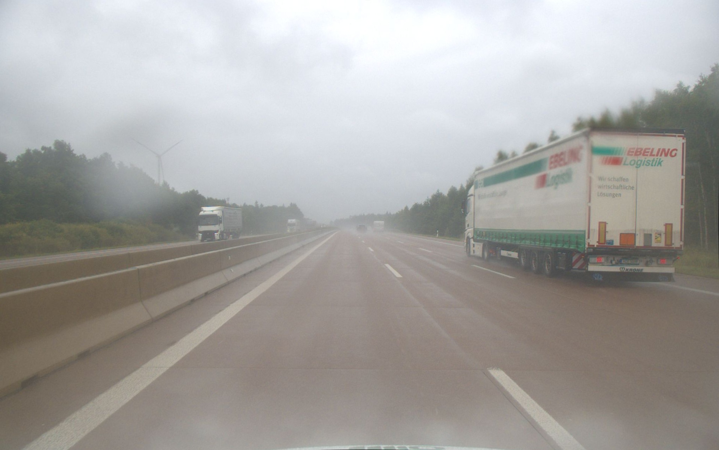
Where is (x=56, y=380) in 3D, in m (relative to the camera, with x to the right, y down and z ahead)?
(-3.04, 1.49, 5.96)

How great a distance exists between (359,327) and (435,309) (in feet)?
8.01

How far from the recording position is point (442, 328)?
9107mm

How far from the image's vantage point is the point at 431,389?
5.85m

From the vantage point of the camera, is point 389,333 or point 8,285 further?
point 8,285

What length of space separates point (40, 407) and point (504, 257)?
21.8 m

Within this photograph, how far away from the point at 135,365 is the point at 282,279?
34.5 ft

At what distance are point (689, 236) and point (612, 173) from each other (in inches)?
94.8

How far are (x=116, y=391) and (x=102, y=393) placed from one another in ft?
0.40

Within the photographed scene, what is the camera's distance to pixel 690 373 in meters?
6.42

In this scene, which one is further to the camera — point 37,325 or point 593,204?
point 593,204

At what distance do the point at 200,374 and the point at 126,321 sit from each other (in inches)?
96.6

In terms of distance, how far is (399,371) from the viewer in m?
6.43

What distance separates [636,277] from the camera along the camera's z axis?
13.9 m

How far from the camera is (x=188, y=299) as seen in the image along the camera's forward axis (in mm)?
11104

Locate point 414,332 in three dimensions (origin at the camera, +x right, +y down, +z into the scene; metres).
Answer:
(0.71, 1.54, 8.77)

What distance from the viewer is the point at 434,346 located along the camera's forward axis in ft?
25.3

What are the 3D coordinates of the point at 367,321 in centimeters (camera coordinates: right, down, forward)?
(3, 152, 966)

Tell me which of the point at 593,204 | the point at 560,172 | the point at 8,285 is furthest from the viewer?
the point at 560,172

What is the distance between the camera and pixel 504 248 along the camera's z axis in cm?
2550

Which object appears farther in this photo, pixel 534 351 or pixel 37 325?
pixel 534 351

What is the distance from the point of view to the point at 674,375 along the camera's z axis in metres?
6.38

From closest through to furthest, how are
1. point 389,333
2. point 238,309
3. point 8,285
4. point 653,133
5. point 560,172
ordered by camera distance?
point 389,333
point 8,285
point 238,309
point 653,133
point 560,172
